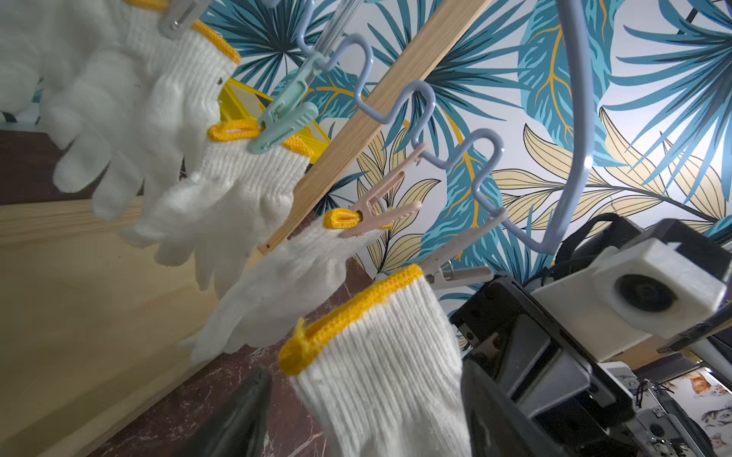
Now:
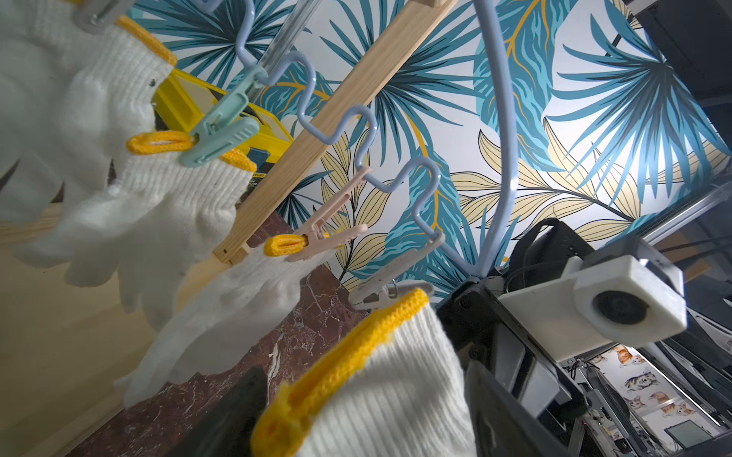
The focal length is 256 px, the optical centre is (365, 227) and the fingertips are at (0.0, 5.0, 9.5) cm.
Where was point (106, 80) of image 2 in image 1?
[182, 81]
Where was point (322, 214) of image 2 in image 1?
[375, 192]
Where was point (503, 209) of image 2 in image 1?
[569, 198]
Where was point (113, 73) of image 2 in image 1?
[188, 74]
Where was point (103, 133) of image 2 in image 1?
[178, 131]
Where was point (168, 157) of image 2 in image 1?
[239, 145]
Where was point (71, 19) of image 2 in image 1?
[157, 28]
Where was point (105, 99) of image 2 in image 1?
[181, 99]
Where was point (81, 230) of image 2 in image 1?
[169, 213]
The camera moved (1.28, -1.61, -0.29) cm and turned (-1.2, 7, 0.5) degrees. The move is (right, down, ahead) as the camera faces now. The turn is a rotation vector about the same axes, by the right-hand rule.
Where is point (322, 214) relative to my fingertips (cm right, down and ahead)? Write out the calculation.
In image 1: (375, 192)
Lens distortion: small, but non-square pixels can throw off triangulation
Depth by eye: about 17.1 cm
Right of the camera = (x - centre x) * depth / focal length = (322 - 365) * 17.1 / 256 = -2.9 cm
Down from the camera = (y - centre y) * depth / focal length = (214 - 227) * 17.1 / 256 = -0.9 cm
Offset = (right, down, depth) - fingertips = (-2.9, -0.9, 17.1) - (0.0, 5.0, 9.5) = (-2.9, -5.9, 7.6) cm
Between the fingers? no
